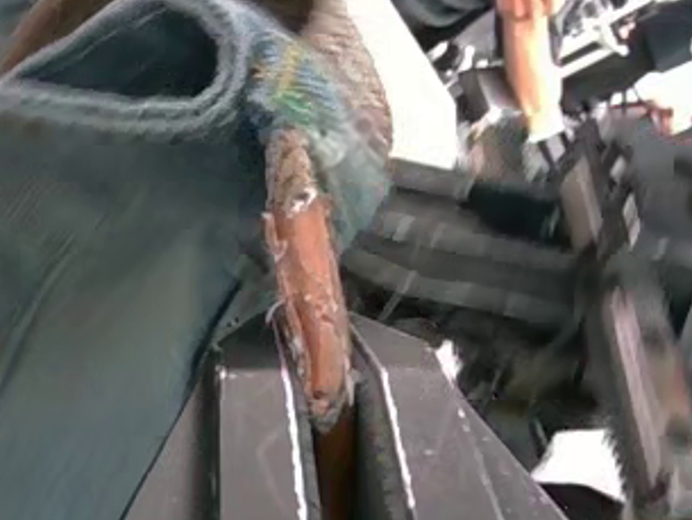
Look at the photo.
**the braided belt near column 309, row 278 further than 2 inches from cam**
yes

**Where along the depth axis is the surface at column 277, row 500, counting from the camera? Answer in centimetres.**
The camera is 6.5 centimetres from the surface at column 277, row 500.

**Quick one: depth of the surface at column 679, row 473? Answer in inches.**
Approximately 5.3 inches.

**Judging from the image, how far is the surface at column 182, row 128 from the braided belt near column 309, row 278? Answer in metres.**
Close to 0.023 metres.

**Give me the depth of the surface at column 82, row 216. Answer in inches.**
Close to 4.9 inches.

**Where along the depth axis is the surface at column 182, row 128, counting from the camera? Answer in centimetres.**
About 9.1 centimetres.

